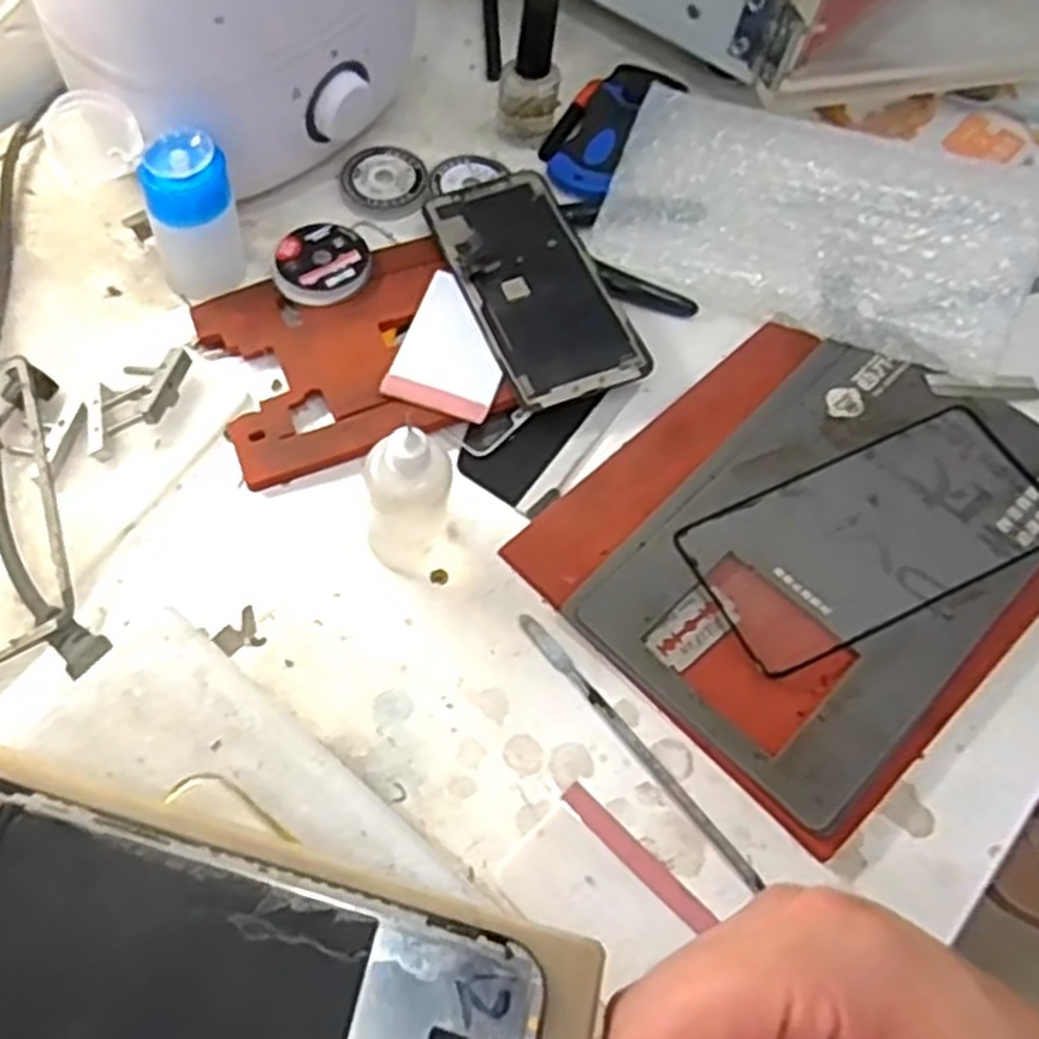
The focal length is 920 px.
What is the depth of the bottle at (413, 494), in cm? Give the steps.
Opposite edges: (413, 426), (396, 573)
Actual size ≈ 5.9 cm
Size in the image = √((413 - 396)² + (573 - 426)²) = 148 px
Depth = focal length · actual size / size in the image = 920 · 5.9 / 148 = 36.7 cm
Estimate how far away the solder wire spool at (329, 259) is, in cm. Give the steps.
Opposite edges: (274, 264), (372, 264)
Actual size ≈ 5.0 cm
Size in the image = 372 - 274 = 98 px
Depth = focal length · actual size / size in the image = 920 · 5.0 / 98 = 46.9 cm
